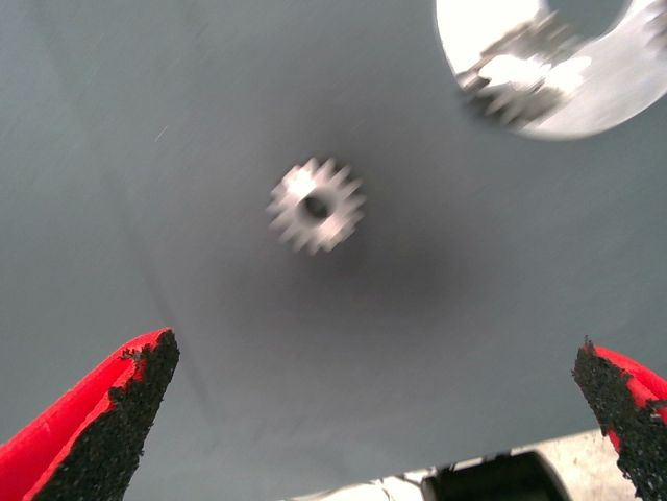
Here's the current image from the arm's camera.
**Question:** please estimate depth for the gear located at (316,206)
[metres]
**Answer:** 0.198

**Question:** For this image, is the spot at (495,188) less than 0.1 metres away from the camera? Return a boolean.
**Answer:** false

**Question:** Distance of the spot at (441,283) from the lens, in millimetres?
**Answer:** 242

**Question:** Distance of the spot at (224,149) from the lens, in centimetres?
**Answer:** 20.3

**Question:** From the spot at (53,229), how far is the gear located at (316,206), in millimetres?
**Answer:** 139

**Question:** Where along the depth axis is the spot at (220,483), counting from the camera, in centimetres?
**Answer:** 28.4

